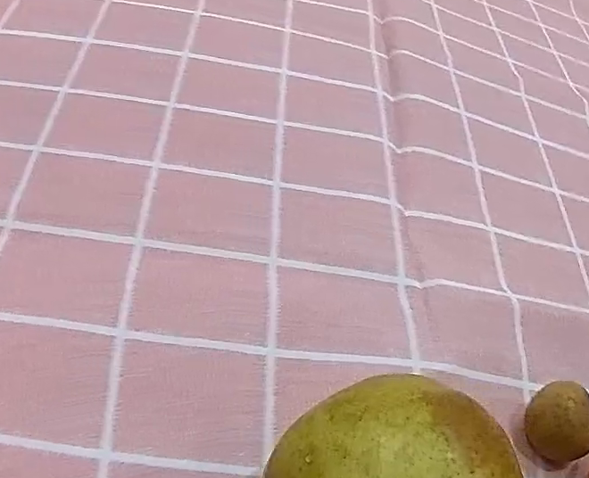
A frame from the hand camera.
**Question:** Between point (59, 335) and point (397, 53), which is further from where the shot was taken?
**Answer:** point (397, 53)

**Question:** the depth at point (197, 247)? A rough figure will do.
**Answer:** approximately 23 cm

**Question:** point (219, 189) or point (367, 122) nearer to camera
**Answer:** point (219, 189)

